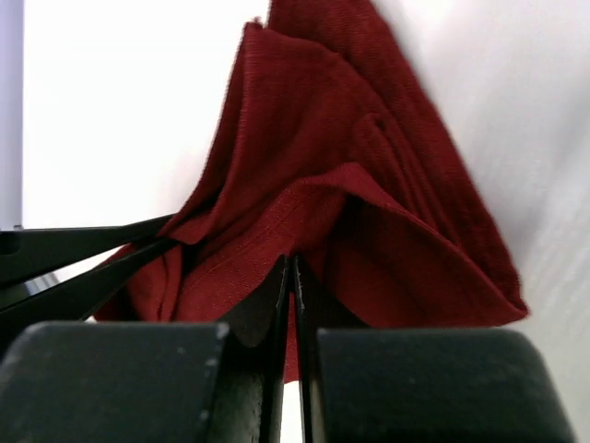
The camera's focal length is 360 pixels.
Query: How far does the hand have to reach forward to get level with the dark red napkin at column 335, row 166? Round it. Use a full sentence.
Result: Projected onto the approach axis, the distance from the fingertips to the dark red napkin at column 335, row 166 comes to 3cm.
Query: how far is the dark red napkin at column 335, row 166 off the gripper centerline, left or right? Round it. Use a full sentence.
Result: The left/right gap between the gripper fingers and the dark red napkin at column 335, row 166 measures 2cm to the right.
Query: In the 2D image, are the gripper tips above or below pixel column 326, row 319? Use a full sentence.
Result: In the 2D image, the gripper tips are above pixel column 326, row 319.
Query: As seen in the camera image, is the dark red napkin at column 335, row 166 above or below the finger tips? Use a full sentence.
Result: In the camera image, the dark red napkin at column 335, row 166 is above the finger tips.
